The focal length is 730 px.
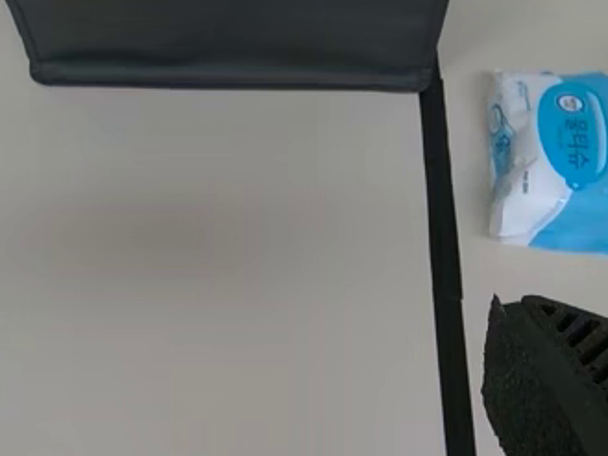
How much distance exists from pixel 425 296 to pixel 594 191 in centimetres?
12.2

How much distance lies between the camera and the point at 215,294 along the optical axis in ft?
1.540

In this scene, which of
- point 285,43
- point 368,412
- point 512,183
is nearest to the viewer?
point 368,412

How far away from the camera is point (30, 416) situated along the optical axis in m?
0.427

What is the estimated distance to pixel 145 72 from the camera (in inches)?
21.25

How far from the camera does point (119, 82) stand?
0.542 m

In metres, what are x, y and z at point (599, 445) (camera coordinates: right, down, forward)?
(0.033, 0.024, 0.079)

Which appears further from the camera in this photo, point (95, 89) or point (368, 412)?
point (95, 89)

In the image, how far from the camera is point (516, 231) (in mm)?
467

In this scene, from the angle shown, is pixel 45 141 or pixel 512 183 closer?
pixel 512 183

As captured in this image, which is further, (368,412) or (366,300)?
(366,300)

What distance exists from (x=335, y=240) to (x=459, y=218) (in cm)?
8.8

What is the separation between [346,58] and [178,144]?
5.39 inches

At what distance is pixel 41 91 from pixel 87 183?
0.300 feet

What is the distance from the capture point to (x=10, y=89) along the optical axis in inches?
21.38

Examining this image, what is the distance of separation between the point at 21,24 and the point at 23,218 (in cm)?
13.6

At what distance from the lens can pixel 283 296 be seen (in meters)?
0.470

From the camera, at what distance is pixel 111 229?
0.489 metres

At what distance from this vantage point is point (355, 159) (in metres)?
0.523

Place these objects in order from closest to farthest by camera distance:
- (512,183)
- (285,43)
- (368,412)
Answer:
(368,412) → (512,183) → (285,43)

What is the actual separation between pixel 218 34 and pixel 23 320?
0.235m

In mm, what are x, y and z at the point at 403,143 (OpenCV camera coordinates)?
(72, -61, 531)

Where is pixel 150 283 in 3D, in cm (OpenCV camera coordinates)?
(-10.0, 3.6, 47.2)
